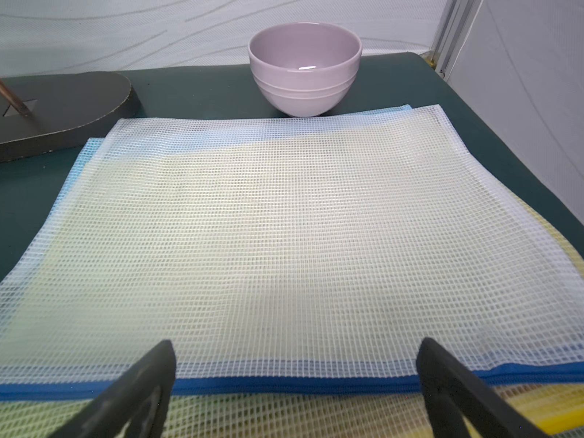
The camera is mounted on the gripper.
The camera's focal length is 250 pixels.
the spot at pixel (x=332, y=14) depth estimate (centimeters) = 36.1
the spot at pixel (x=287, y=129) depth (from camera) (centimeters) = 27.3
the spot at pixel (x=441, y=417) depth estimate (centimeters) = 8.2
